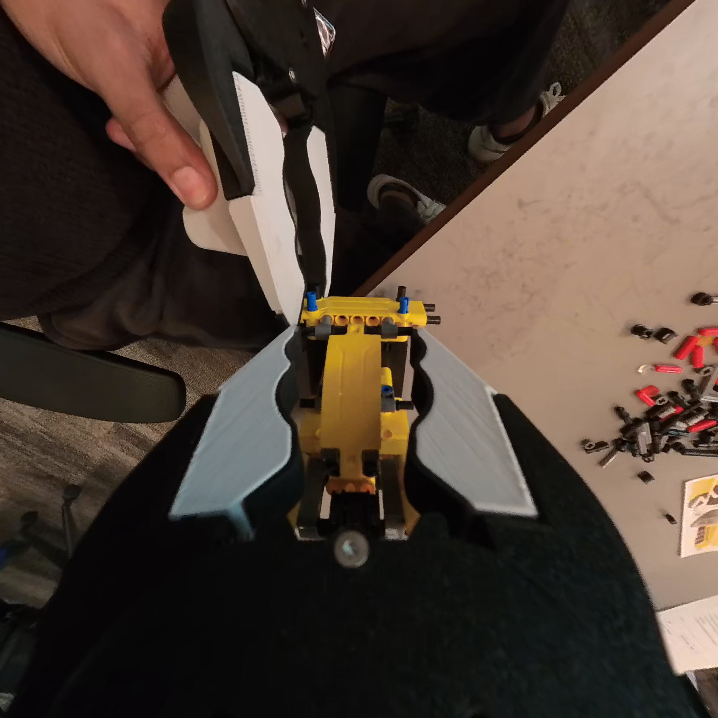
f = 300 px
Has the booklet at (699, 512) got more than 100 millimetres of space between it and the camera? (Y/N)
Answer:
Y
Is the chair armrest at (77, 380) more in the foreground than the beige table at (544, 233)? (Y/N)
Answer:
N
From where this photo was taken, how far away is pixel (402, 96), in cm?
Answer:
33.0 centimetres
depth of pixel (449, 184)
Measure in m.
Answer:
0.787 metres
